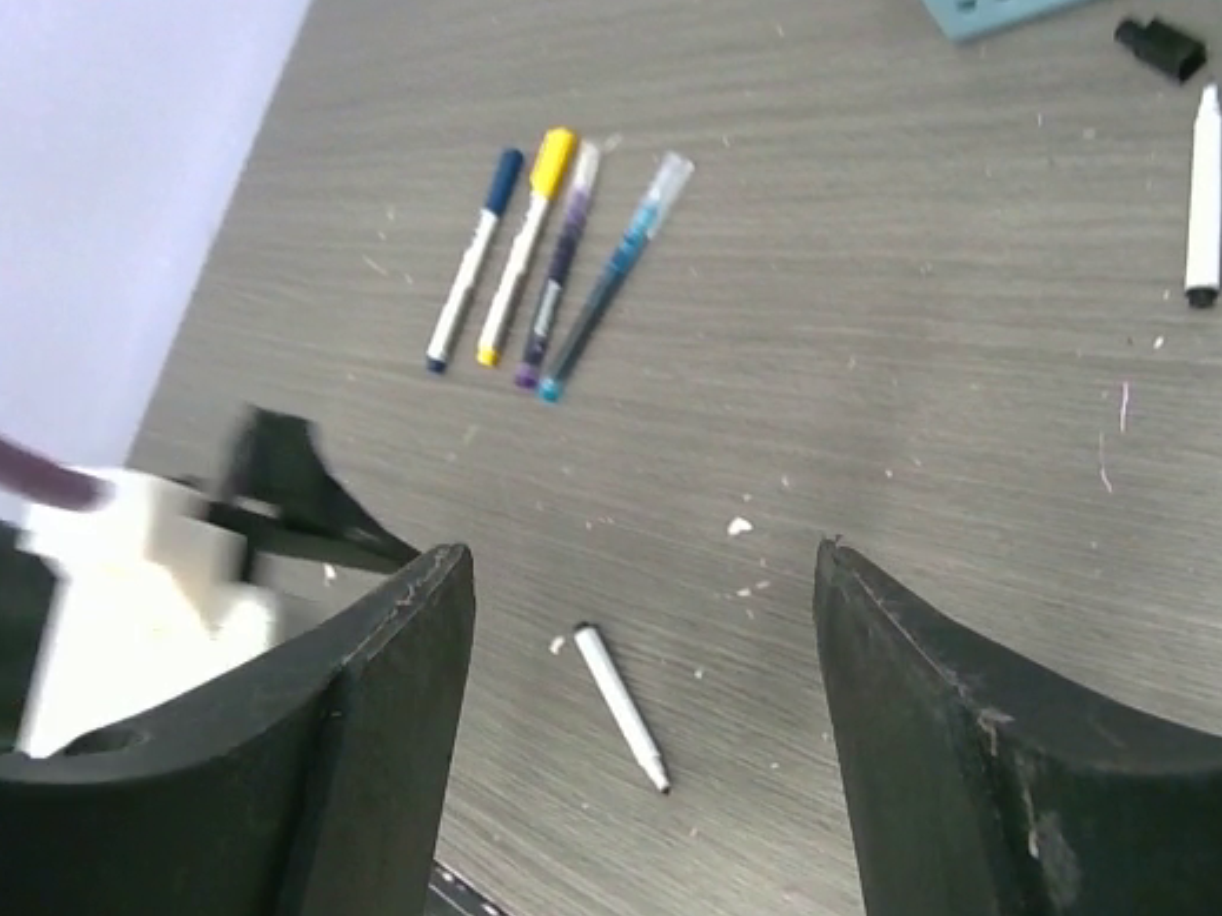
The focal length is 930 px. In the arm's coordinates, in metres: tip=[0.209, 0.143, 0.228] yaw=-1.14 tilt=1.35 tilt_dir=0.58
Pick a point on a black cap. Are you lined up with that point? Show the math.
Black cap: at (1161, 45)
Where the gripper would land if it went straight down: (1000, 717)
Error right in the image: about 0.100 m
Error up in the image: about 0.223 m
Image right, in the arm's axes = (cos(yaw), sin(yaw)) = (cos(-1.14), sin(-1.14)) = (0.418, -0.909)
Image up, in the arm's axes = (-sin(yaw), cos(yaw)) = (0.909, 0.418)
Move = error right * image right + error up * image up = 0.100 * (0.418, -0.909) + 0.223 * (0.909, 0.418) = (0.245, 0.002) m
Target = tip + move = (0.209, 0.143) + (0.245, 0.002) = (0.454, 0.145) m
Distance to move = sqrt(0.245^2 + 0.002^2) = 0.245 m
Lined up (within 0.02 m)? 0.245 >= 0.02, so no
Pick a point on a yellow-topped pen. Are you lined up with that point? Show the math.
Yellow-topped pen: at (554, 154)
Where the gripper would land if it went straight down: (1000, 717)
Error right in the image: about -0.190 m
Error up in the image: about 0.320 m
Image right, in the arm's axes = (cos(yaw), sin(yaw)) = (cos(-1.14), sin(-1.14)) = (0.418, -0.909)
Image up, in the arm's axes = (-sin(yaw), cos(yaw)) = (0.909, 0.418)
Move = error right * image right + error up * image up = -0.190 * (0.418, -0.909) + 0.320 * (0.909, 0.418) = (0.211, 0.306) m
Target = tip + move = (0.209, 0.143) + (0.211, 0.306) = (0.420, 0.449) m
Distance to move = sqrt(0.211^2 + 0.306^2) = 0.372 m
Lined up (within 0.02 m)? 0.372 >= 0.02, so no
